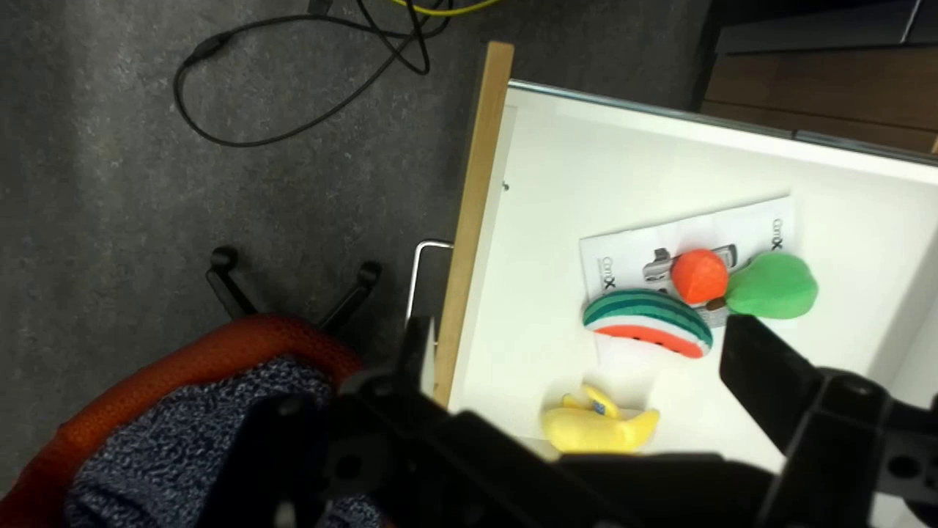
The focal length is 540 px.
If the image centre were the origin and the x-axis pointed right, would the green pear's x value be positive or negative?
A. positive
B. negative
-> A. positive
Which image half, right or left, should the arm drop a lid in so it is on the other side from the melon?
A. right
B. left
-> B. left
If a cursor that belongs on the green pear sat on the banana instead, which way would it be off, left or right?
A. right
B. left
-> B. left
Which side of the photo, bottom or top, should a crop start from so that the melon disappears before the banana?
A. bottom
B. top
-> B. top
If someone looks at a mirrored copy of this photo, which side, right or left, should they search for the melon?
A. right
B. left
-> B. left
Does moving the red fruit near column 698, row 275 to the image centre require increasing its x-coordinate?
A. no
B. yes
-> A. no
